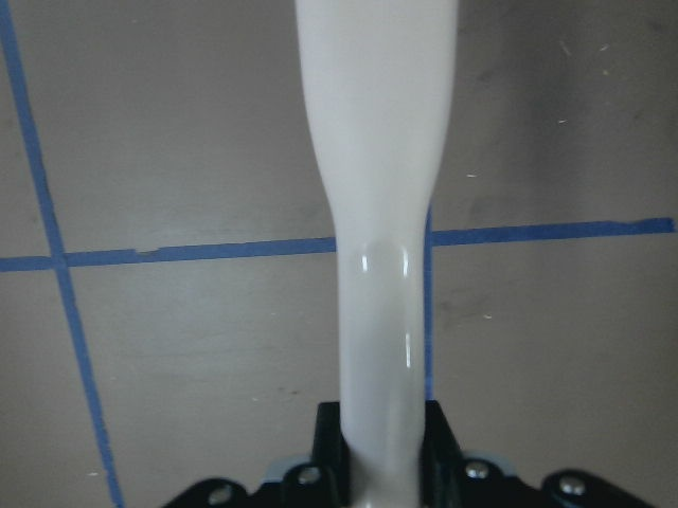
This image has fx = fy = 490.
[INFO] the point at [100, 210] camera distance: 32 cm.
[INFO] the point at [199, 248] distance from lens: 32 cm.
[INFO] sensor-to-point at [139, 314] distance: 34 cm.
